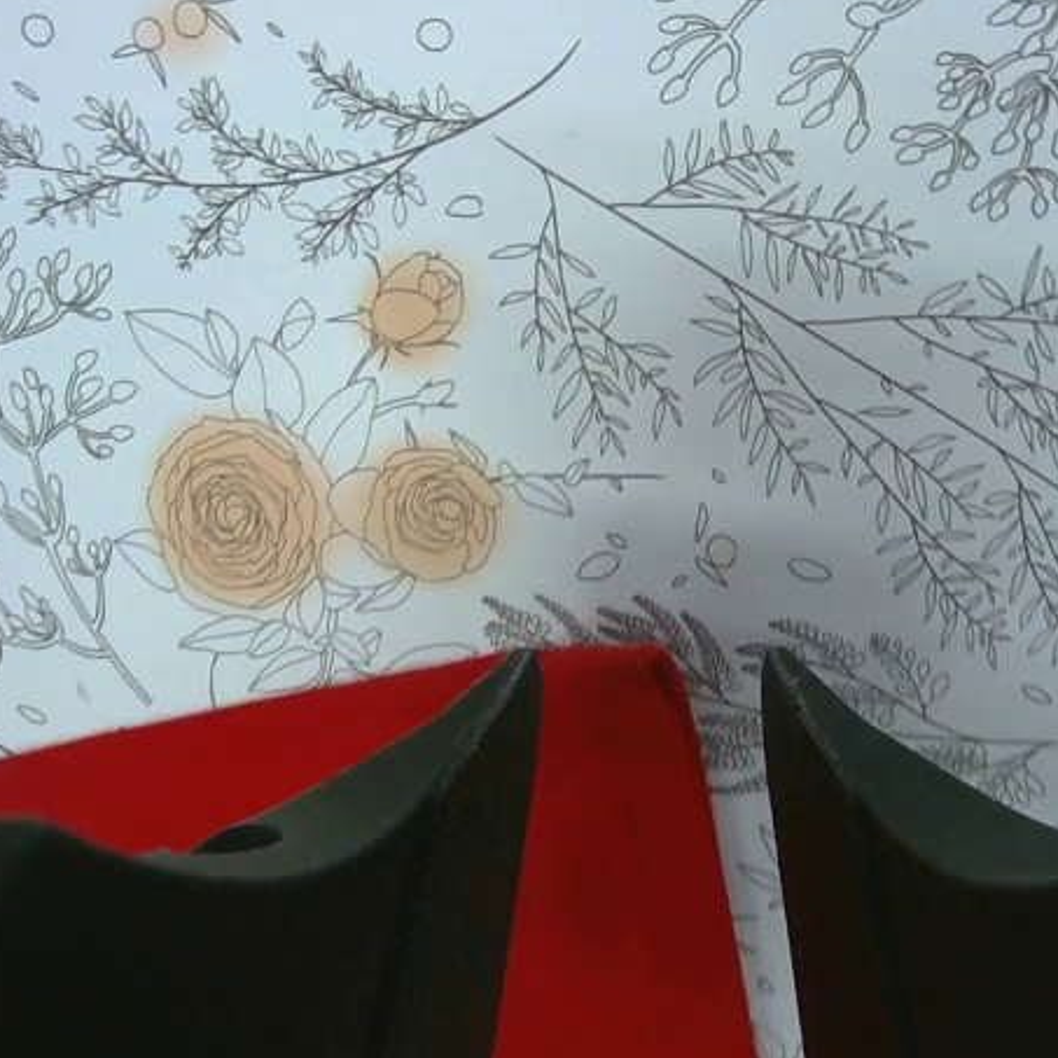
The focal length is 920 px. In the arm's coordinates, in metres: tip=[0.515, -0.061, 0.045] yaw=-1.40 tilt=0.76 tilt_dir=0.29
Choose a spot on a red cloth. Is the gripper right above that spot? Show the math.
Red cloth: pixel (622, 1005)
Where the gripper would land: (667, 634)
Gap right in the picture ≈ -0.009 m
Gap up in the picture ≈ -0.078 m
Picture right, in the arm's axes = (cos(yaw), sin(yaw)) = (cos(-1.40), sin(-1.40)) = (0.170, -0.985)
Picture up, in the arm's axes = (-sin(yaw), cos(yaw)) = (0.985, 0.170)
Move = gap right * picture right + gap up * picture up = -0.009 * (0.170, -0.985) + (-0.078) * (0.985, 0.170) = (-0.078, -0.004) m
Target = tip + move = (0.515, -0.061) + (-0.078, -0.004) = (0.437, -0.065) m
Distance to move = sqrt((-0.078)^2 + (-0.004)^2) = 0.078 m
Lined up (within 0.02 m)? 0.078 >= 0.02, so no
